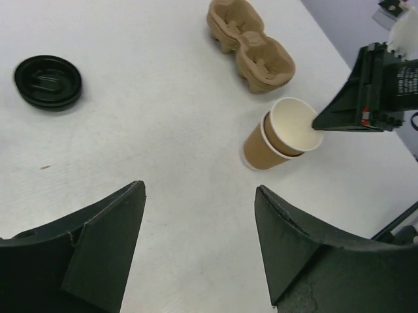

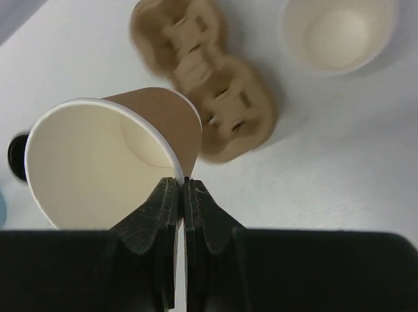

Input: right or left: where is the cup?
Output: right
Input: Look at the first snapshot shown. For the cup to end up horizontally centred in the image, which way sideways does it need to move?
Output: left
